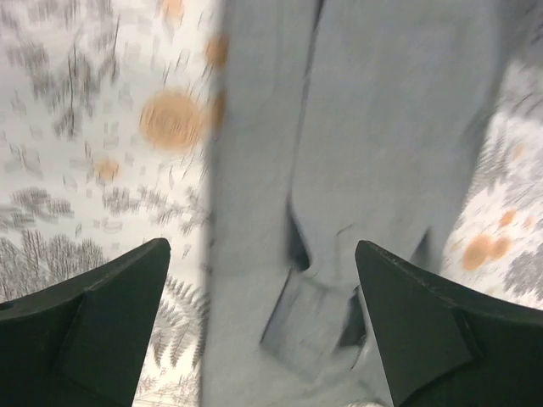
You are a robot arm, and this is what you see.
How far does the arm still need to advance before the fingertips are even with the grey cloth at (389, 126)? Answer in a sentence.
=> The remaining forward travel before the fingers are even with the grey cloth at (389, 126) is 15.1cm.
